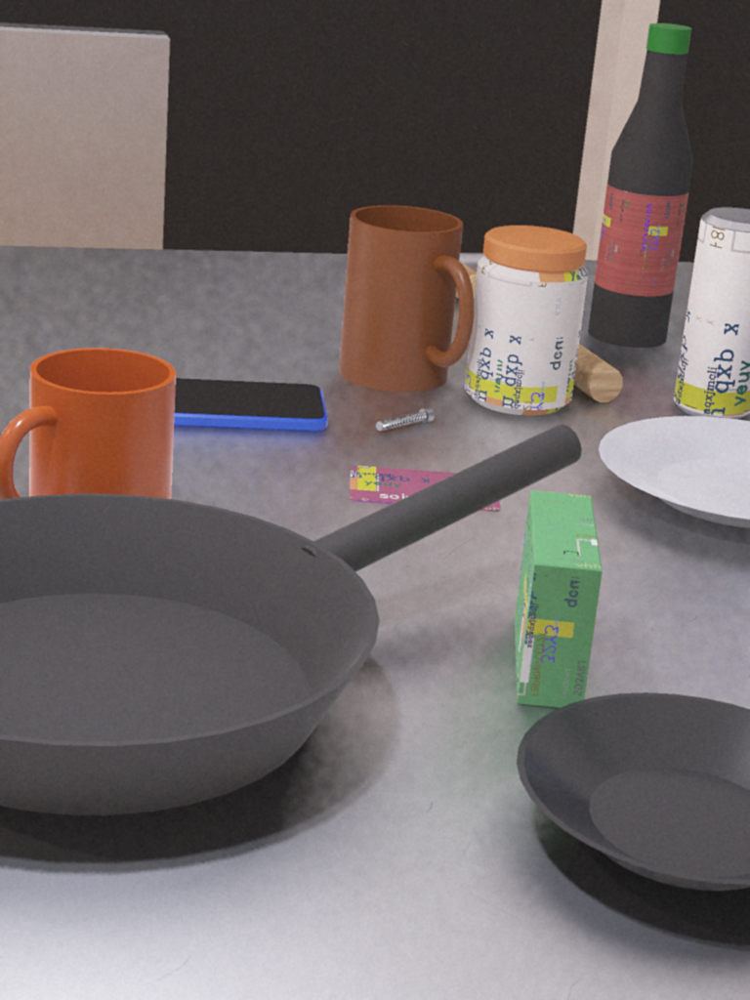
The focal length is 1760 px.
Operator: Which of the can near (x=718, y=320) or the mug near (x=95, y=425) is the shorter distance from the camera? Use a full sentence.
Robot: In this photo, of the can near (x=718, y=320) and the mug near (x=95, y=425), the one closer to the camera is the mug.
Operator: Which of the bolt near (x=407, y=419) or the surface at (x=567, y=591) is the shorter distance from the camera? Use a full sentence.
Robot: In this photo, of the bolt near (x=407, y=419) and the surface at (x=567, y=591), the one closer to the camera is the surface at (x=567, y=591).
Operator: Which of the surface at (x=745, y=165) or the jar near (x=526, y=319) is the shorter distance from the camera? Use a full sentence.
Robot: In this photo, of the surface at (x=745, y=165) and the jar near (x=526, y=319), the one closer to the camera is the jar near (x=526, y=319).
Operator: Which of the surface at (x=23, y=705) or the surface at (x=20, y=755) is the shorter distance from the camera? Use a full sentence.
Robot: In this photo, of the surface at (x=23, y=705) and the surface at (x=20, y=755), the one closer to the camera is the surface at (x=20, y=755).
